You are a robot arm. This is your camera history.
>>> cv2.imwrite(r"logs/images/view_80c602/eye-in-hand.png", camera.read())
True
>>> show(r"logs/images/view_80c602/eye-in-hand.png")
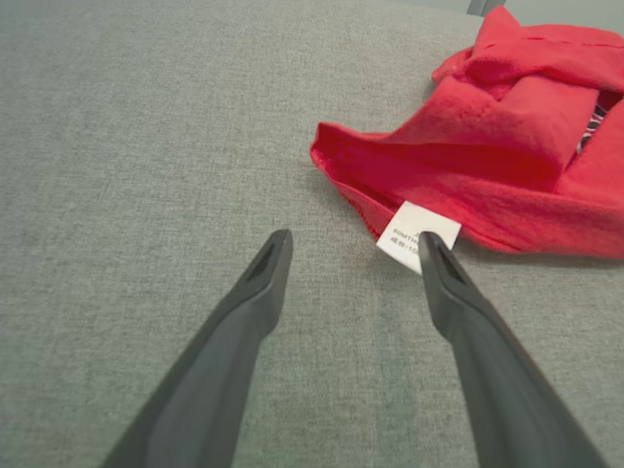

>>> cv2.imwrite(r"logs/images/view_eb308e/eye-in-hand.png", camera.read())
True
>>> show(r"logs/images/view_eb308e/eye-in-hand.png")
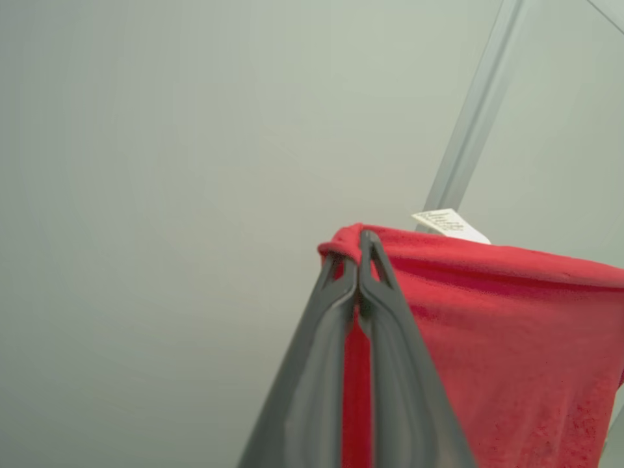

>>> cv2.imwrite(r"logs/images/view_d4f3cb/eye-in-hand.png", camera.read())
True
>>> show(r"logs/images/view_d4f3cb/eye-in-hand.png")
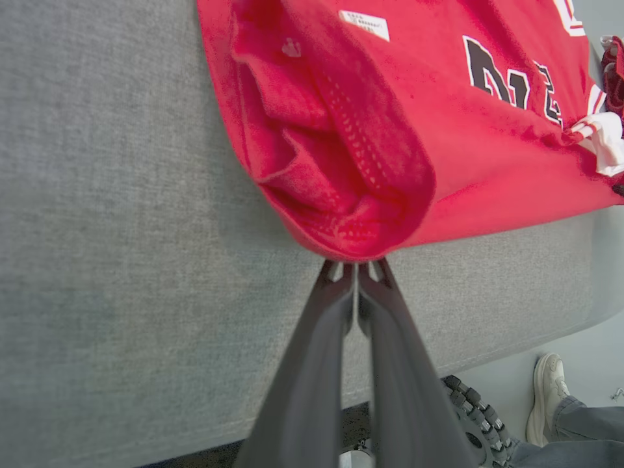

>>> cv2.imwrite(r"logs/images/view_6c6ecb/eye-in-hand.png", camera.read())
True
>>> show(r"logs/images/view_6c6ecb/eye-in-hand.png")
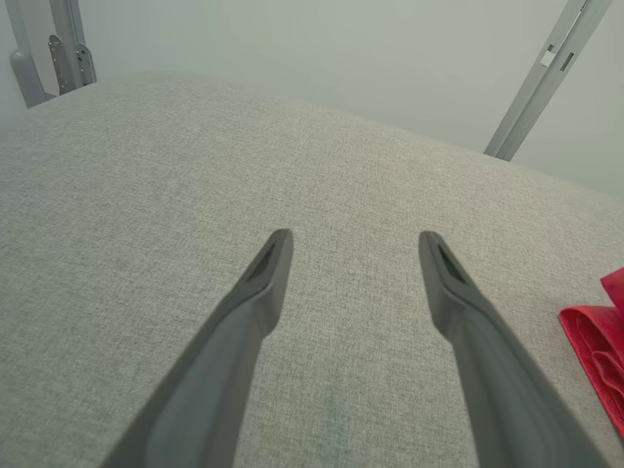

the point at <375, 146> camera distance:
340 millimetres
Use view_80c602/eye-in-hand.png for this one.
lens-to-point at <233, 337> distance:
73 millimetres
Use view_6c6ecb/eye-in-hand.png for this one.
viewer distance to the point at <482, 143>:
688 millimetres
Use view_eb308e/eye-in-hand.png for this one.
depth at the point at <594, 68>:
524 millimetres
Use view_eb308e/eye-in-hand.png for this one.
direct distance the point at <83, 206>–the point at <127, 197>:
55 millimetres
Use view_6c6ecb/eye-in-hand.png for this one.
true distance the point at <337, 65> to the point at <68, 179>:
581 millimetres
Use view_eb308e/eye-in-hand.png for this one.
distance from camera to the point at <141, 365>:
498 millimetres
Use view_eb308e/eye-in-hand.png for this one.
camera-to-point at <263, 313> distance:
516 millimetres
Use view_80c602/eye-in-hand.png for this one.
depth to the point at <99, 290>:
126 millimetres
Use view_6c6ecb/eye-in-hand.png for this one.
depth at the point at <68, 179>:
233 millimetres
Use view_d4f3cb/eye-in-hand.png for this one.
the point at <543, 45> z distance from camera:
245 millimetres
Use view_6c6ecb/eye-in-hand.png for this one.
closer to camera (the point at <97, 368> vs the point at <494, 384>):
the point at <494, 384>
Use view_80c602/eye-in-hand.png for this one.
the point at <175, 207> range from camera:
144 millimetres
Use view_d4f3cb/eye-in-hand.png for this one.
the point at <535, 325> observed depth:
247 millimetres
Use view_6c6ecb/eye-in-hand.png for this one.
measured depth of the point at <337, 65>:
658 millimetres
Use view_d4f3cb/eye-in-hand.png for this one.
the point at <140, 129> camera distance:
103 millimetres
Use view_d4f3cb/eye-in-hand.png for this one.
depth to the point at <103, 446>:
108 millimetres
